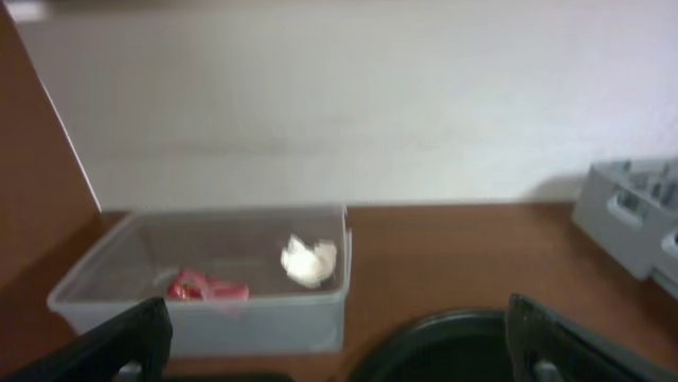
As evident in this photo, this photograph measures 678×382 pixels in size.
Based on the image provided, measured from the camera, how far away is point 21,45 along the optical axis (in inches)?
22.46

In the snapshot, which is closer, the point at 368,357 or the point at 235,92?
the point at 368,357

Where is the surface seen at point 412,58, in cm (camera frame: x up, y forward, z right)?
(21.3, 54.8, 11.6)

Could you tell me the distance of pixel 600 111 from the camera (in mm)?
567

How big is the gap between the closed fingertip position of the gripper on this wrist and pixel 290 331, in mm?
296

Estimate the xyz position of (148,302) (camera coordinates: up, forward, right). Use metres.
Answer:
(-0.028, 0.087, -0.049)

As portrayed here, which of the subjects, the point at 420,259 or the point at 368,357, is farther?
the point at 420,259

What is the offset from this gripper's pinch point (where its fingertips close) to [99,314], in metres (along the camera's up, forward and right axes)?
(-0.090, 0.250, -0.244)

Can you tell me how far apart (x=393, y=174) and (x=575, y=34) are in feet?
1.163

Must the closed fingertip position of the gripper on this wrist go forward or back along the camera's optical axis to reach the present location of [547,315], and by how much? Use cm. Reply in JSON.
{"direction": "back", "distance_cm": 1.8}

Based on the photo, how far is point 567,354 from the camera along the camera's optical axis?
0.069m

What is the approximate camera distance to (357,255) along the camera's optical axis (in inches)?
21.43

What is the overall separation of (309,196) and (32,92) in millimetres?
512

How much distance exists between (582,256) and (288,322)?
0.448m

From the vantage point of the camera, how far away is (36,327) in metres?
0.444

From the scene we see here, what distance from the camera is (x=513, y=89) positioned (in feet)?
1.835

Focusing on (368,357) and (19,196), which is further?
(19,196)

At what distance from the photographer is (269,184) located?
673 mm

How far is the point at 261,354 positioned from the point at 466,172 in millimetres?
462

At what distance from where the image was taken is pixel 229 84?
585 millimetres

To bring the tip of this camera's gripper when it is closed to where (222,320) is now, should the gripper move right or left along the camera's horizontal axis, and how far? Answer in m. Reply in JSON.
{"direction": "left", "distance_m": 0.119}

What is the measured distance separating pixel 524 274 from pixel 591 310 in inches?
3.37

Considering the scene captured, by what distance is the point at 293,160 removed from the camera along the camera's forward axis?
646 millimetres

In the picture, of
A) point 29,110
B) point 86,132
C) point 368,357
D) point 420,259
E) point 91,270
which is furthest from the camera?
point 86,132

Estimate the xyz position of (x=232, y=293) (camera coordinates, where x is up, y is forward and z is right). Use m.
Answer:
(-0.134, 0.455, -0.143)

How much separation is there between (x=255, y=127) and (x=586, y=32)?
549 mm

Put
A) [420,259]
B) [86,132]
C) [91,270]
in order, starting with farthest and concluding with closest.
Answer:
[86,132] > [420,259] > [91,270]
